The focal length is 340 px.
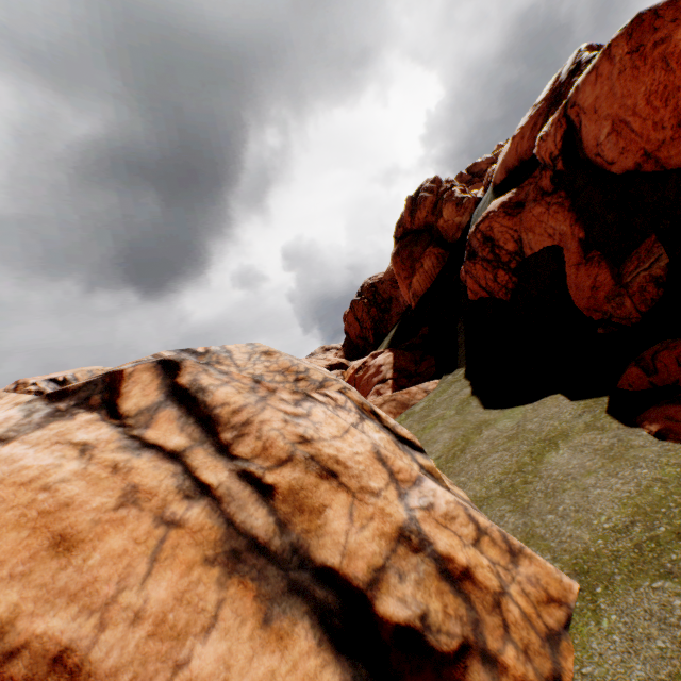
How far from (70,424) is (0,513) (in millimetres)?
1468

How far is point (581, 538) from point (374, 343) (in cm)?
4658

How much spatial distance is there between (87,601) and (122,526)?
28.0 inches

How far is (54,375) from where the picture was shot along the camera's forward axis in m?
45.4

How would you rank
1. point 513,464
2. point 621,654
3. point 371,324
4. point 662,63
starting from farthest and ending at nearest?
1. point 371,324
2. point 662,63
3. point 513,464
4. point 621,654

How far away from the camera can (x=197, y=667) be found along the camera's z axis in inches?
127

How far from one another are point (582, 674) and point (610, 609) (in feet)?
3.10

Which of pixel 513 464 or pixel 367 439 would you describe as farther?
pixel 513 464

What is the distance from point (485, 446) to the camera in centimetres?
1041

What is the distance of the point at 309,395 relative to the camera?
7.14 meters

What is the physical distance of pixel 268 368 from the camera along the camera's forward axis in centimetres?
929

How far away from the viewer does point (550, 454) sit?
328 inches

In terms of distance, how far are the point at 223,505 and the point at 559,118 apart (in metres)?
17.2

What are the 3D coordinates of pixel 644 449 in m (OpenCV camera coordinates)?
(6.15, 2.21, 6.89)

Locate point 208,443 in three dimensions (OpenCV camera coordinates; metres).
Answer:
(-2.04, 1.58, 5.25)

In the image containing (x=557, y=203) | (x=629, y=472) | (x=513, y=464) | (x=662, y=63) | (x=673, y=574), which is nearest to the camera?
(x=673, y=574)

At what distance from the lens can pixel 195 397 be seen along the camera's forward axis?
579 cm

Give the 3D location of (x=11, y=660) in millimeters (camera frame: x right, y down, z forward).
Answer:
(-2805, 2724, 2900)

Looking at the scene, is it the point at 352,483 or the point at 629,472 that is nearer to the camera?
the point at 352,483

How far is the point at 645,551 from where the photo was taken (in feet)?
16.5

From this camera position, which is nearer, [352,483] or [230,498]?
[230,498]

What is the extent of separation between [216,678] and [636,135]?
51.9 feet

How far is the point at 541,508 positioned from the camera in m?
6.88
